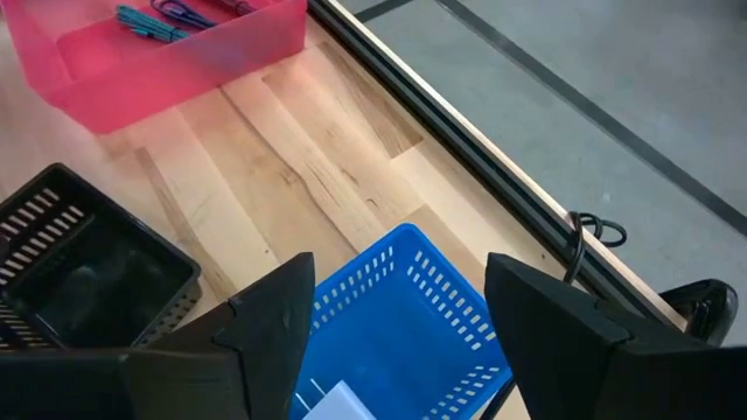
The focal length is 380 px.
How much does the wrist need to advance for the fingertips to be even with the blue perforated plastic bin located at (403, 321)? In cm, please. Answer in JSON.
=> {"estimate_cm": 14.3}
